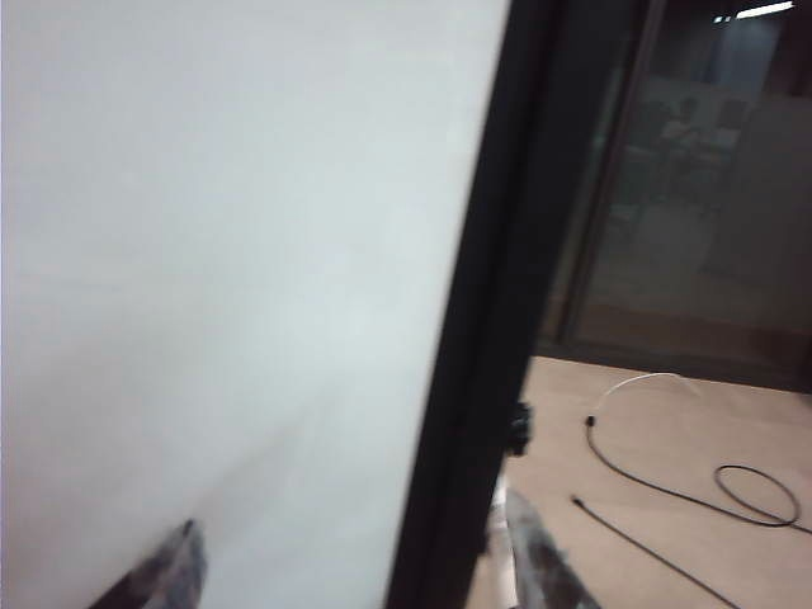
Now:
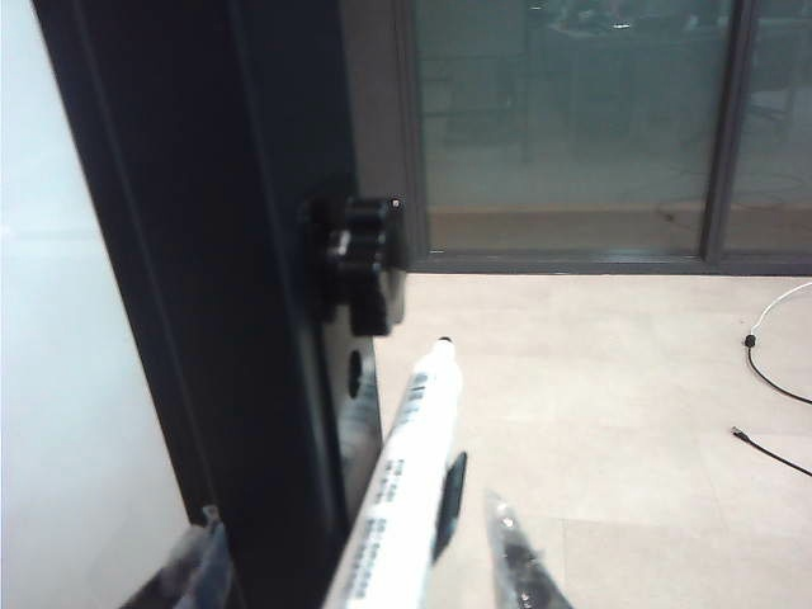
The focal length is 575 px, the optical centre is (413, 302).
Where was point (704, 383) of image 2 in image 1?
[553, 454]
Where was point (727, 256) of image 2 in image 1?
[578, 345]
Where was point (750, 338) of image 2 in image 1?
[590, 418]
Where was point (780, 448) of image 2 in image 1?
[607, 515]
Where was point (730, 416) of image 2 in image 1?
[571, 486]
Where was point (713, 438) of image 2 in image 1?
[557, 503]
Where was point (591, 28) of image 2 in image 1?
hidden
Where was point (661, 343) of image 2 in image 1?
hidden
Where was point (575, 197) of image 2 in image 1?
hidden
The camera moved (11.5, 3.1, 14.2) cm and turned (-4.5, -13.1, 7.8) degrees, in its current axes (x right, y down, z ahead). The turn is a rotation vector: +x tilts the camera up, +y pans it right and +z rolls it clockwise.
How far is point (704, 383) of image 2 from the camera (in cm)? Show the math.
Same point in image 1: (553, 454)
Lens distortion: small
With the camera's turn undone = (553, 454) rotated by (4.5, 13.1, -7.8) degrees = (718, 387)
Shift in x = 718 - 704 = 14 px
Pixels from centre = 718 - 413 = 305 px
Depth = (focal length × move right - pixels from centre × move ahead) / shift = (575 × 11.5 - 305 × 14.2) / 14 = (6612.5 - 4331) / 14 = 2281.5 / 14 = 163.0 cm
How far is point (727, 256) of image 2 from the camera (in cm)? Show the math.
Same point in image 1: (578, 345)
Lens distortion: small
With the camera's turn undone = (578, 345) rotated by (4.5, 13.1, -7.8) degrees = (734, 267)
Shift in y = 267 - 256 = 11 px
Pixels from centre = 267 - 302 = -35 px
Depth = (focal length × move down - pixels from centre × move ahead) / shift = (575 × 3.1 - (-35) × 14.2) / 11 = (1782.5 - (-497)) / 11 = 2279.5 / 11 = 207.2 cm
